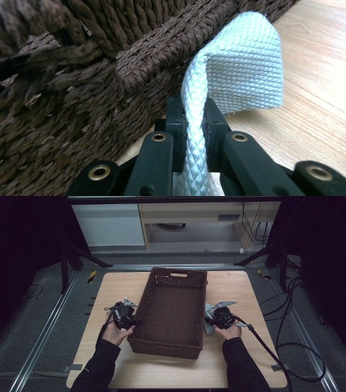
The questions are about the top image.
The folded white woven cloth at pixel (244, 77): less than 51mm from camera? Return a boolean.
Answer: False
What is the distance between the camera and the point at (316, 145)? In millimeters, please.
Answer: 130mm, roughly.
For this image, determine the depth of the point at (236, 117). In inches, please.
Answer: The depth is 5.7in.
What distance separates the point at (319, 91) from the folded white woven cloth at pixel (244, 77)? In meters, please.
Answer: Around 0.097m, point to point.
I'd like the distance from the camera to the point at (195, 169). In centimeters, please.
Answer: 7.4cm from the camera.
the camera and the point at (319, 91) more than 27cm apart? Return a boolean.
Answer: False
